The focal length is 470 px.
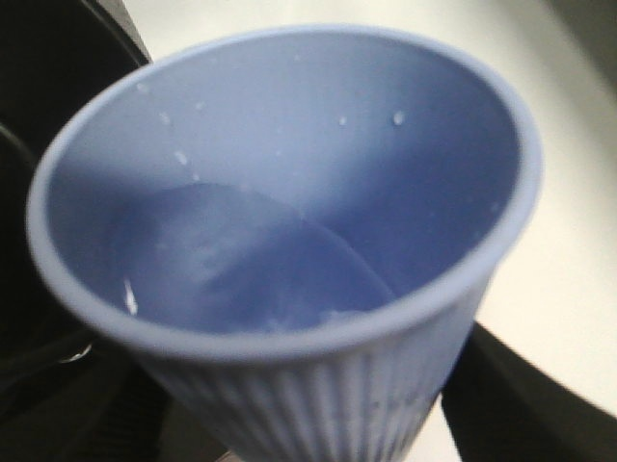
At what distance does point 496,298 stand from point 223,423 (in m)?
0.310

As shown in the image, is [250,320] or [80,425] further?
[250,320]

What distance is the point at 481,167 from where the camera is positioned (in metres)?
0.083

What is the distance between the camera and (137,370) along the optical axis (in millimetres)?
90

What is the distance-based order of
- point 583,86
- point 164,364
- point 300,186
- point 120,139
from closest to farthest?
1. point 164,364
2. point 120,139
3. point 300,186
4. point 583,86

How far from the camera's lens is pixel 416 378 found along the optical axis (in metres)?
0.072

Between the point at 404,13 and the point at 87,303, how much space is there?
14.01 inches

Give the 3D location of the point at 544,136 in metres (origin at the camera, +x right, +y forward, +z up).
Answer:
(0.157, 0.322, 0.057)

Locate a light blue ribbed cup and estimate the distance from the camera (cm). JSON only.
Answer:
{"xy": [318, 395], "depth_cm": 6.3}

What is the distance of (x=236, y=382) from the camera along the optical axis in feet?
0.200

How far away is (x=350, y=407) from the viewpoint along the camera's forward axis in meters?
0.069

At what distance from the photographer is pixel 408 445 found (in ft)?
0.329

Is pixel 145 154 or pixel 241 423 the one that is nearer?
pixel 241 423

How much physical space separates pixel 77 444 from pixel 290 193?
0.242ft

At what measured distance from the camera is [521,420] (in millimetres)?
77

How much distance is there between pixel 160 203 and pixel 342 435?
6.4 cm

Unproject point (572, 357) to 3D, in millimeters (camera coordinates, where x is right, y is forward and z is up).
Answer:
(177, 325, -93)

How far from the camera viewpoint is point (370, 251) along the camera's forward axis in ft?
0.421
